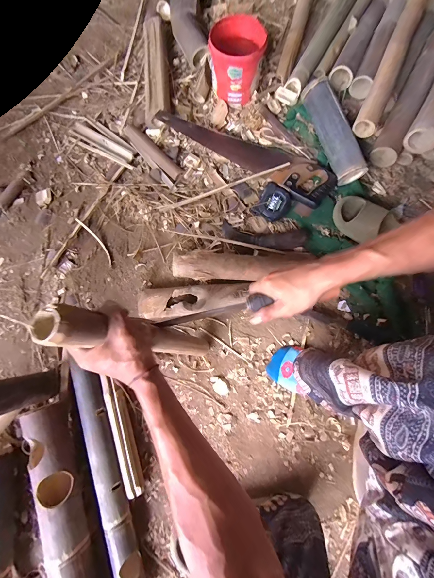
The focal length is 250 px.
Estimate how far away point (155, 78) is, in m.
0.726
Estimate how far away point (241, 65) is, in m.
0.617
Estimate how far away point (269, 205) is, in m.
0.633
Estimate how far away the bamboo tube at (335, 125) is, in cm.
66.1
